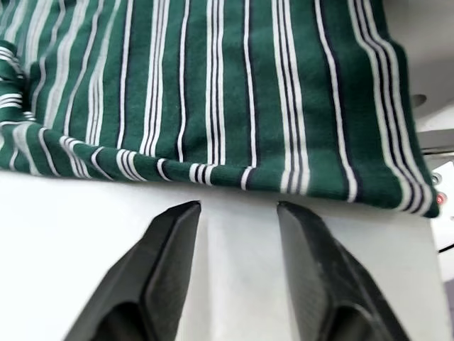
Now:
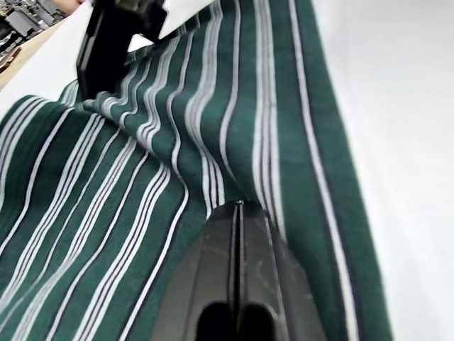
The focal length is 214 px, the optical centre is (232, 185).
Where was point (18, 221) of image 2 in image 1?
out of view
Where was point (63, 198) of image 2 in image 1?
out of view
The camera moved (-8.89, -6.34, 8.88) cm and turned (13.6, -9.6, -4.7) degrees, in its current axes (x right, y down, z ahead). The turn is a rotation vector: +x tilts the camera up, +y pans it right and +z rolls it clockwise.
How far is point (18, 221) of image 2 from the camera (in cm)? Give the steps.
In image 1: out of view, so can't triangulate
Depth ~ 14.7 cm
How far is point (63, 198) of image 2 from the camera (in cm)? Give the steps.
In image 1: out of view, so can't triangulate
Depth ~ 14.5 cm
